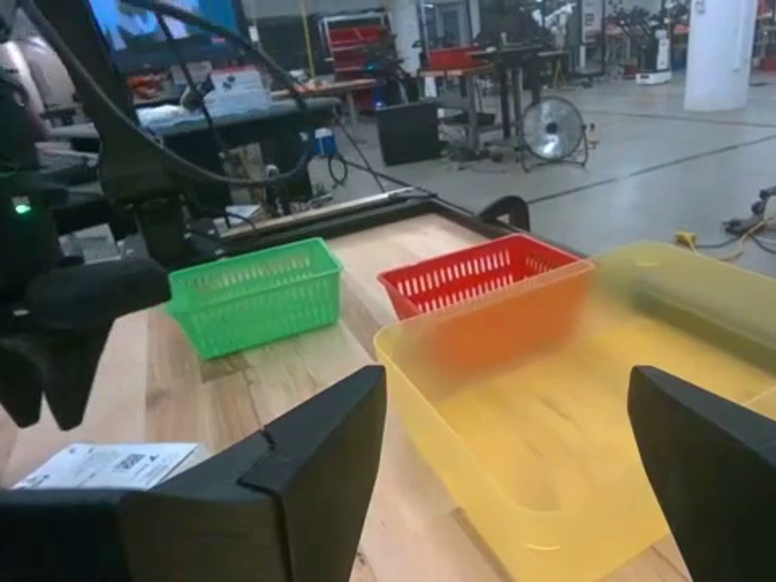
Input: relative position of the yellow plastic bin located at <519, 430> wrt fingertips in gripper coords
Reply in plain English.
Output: To get to the yellow plastic bin: 28 millimetres right, 148 millimetres down and 194 millimetres forward.
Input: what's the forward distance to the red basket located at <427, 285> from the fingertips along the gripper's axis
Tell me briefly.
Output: Estimated 352 millimetres.
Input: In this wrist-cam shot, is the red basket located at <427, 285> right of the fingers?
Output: no
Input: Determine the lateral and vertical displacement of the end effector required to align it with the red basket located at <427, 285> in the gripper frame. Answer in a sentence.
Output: To line the gripper up with the red basket located at <427, 285> in its own frame, it should move 40 millimetres left and 103 millimetres down.
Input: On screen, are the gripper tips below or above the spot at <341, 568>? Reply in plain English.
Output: In the photo, the gripper tips are above the spot at <341, 568>.
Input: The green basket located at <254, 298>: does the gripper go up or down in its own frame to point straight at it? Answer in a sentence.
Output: For pointing at the green basket located at <254, 298>, the required vertical shift in the gripper's own frame is down.
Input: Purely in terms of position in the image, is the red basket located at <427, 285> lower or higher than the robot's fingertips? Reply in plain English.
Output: In the image, the red basket located at <427, 285> appears higher than the robot's fingertips.
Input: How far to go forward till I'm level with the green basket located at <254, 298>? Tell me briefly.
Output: 335 millimetres in the pointing direction.
